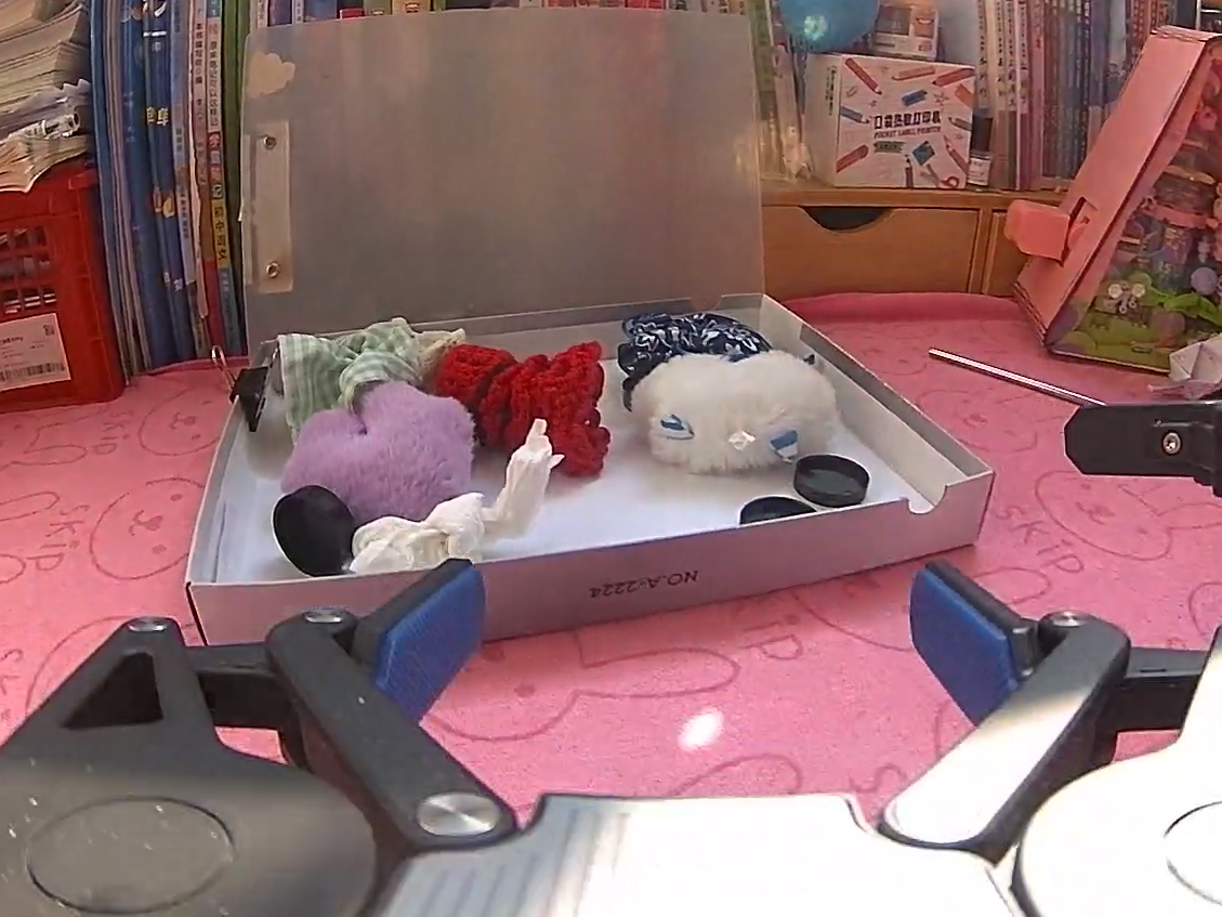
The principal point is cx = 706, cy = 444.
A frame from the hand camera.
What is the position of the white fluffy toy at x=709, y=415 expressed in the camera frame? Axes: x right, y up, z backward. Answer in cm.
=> 0.4, -1.3, -34.5
